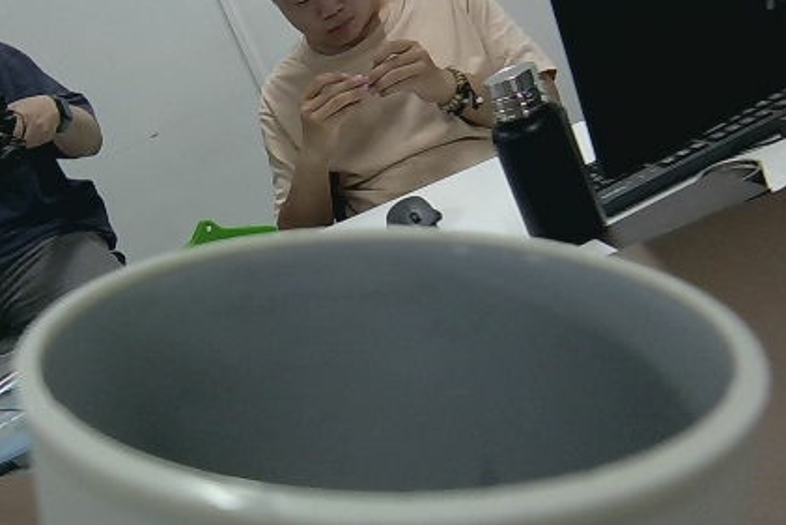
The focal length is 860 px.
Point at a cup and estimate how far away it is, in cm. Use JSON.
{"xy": [396, 462], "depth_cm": 14.1}
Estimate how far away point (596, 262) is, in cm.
12.3
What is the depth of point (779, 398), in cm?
43.2
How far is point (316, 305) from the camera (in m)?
0.132
